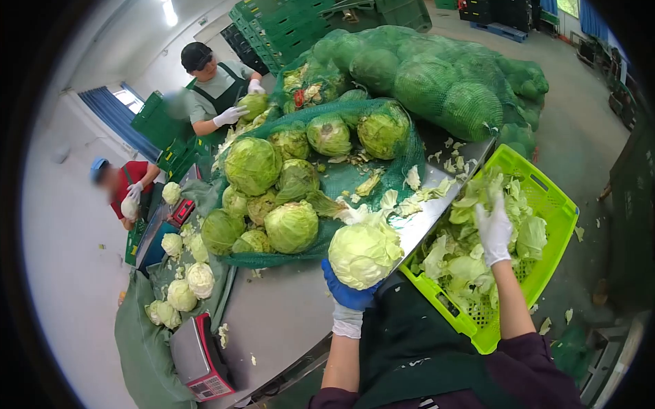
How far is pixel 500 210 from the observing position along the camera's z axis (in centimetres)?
31.9

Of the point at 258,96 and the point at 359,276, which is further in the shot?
the point at 258,96

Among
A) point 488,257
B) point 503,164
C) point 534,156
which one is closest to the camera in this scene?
point 488,257

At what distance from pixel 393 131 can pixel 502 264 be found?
0.43 meters

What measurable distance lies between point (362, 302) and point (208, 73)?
52.83 inches

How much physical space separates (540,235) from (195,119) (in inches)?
66.45

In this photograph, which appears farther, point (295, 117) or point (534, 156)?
point (534, 156)

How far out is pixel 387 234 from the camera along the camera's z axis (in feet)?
1.30

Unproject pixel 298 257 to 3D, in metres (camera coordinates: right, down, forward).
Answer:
(-0.077, 0.138, 0.543)

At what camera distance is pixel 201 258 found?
2.363 ft

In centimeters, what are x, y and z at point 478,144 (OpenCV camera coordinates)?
(47.3, -19.9, 52.6)

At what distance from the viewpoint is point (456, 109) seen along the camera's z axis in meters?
0.37

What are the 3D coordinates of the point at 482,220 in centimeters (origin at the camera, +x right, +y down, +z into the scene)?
(31.6, 3.0, 34.6)

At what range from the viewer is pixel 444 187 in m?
0.52

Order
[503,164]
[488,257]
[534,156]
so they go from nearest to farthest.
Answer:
[488,257]
[503,164]
[534,156]

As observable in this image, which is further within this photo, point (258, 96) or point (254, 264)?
point (258, 96)

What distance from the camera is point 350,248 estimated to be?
368 mm

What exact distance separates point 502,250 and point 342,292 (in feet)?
1.12

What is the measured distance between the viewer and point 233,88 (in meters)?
1.06

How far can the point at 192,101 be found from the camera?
1030 millimetres

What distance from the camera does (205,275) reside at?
662mm

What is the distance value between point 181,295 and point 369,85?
1057mm

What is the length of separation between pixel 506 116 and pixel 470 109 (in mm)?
345
